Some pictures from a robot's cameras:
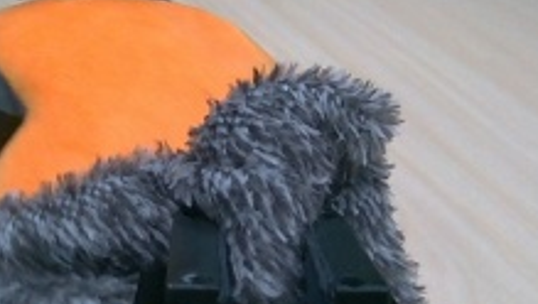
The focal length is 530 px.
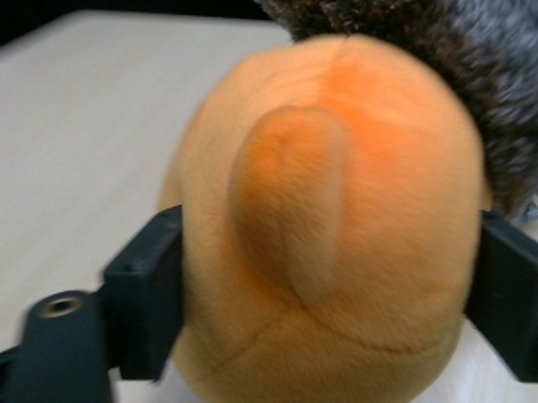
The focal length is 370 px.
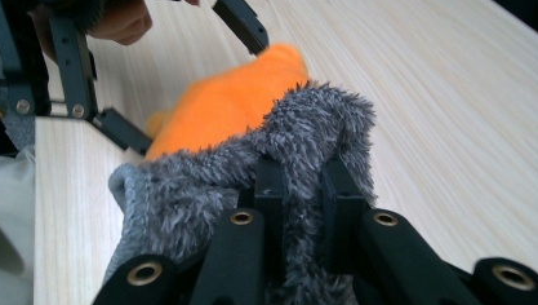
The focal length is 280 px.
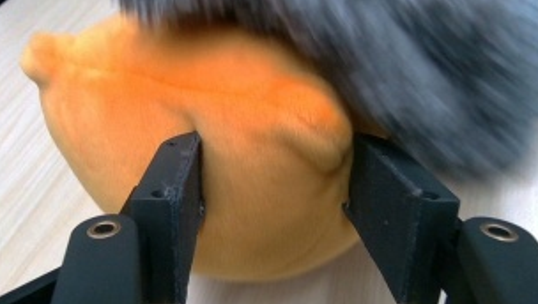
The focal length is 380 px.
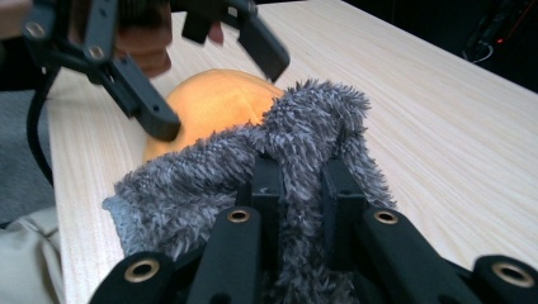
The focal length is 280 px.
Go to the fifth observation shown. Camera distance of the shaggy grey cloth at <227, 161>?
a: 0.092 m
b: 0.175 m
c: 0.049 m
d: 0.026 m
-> a
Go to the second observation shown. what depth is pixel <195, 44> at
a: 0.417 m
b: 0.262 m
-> a
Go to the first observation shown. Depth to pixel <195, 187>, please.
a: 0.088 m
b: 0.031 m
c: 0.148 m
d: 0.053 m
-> a
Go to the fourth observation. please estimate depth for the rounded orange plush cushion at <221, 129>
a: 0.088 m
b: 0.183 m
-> a
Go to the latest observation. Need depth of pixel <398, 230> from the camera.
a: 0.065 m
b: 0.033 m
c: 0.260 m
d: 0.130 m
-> a
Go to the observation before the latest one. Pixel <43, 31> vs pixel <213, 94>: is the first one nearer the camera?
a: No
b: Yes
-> a
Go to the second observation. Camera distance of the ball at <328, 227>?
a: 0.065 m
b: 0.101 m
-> a
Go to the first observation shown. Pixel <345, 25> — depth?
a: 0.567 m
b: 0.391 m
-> b
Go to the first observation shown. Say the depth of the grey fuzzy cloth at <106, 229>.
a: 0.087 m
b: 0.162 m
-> a
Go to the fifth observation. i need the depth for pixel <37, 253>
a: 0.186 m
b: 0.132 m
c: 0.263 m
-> c
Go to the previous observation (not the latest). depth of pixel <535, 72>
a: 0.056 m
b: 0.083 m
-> b
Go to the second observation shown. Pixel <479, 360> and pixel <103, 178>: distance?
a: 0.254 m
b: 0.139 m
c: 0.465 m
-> a
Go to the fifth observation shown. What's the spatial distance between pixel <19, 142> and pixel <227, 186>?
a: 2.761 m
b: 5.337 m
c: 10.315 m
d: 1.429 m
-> d
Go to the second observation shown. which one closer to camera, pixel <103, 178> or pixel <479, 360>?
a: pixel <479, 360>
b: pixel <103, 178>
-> a
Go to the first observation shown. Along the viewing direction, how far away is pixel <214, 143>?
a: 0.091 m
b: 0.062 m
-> a
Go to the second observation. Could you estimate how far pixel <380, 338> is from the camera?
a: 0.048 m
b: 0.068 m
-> b
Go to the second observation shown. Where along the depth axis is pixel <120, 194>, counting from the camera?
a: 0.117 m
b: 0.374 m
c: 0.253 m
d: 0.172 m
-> c
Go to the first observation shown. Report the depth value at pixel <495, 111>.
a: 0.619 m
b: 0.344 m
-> b
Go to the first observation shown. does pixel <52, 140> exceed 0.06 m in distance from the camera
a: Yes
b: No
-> a
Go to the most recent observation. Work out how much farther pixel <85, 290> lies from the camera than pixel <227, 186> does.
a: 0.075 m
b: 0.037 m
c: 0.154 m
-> a
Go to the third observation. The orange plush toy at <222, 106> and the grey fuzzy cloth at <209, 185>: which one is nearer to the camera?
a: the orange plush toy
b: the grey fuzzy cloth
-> b
